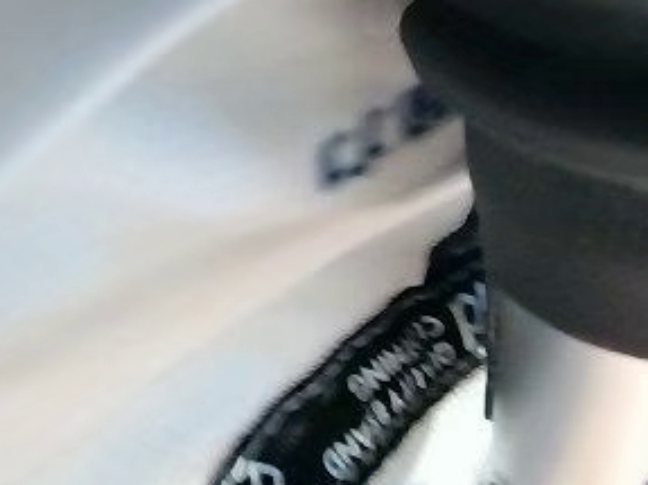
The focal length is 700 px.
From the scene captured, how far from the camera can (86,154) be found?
5.9 centimetres

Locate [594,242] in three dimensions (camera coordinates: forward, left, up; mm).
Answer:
(66, -23, 0)

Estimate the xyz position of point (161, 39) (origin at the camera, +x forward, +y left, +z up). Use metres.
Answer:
(0.058, 0.014, 0.017)

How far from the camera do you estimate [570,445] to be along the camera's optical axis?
0.270ft

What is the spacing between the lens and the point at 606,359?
7.4 cm

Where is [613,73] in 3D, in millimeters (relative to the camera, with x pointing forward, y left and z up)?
(55, -21, 13)

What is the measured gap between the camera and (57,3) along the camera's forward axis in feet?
0.187

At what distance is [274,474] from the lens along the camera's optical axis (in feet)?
0.298

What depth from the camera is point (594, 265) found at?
0.222 feet

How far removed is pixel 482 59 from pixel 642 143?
1.3 cm

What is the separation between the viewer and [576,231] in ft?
0.216

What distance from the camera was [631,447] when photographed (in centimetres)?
7.9

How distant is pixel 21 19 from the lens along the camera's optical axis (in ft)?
0.184

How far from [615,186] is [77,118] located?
44 millimetres
